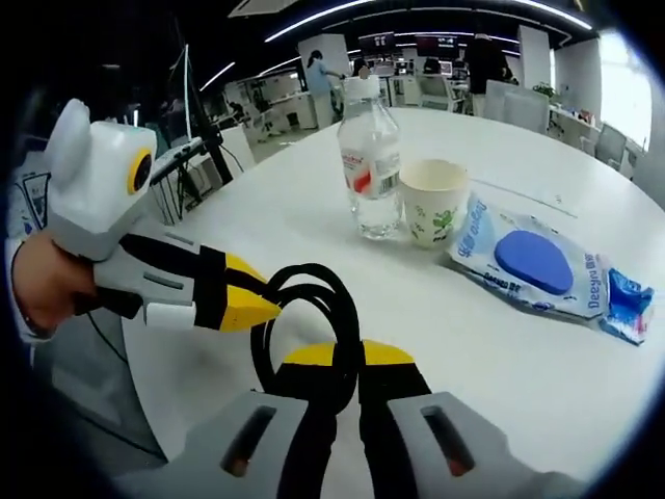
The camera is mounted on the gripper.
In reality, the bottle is 5.5 centimetres wide.
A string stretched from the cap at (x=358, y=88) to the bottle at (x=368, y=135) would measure 4.4 centimetres.
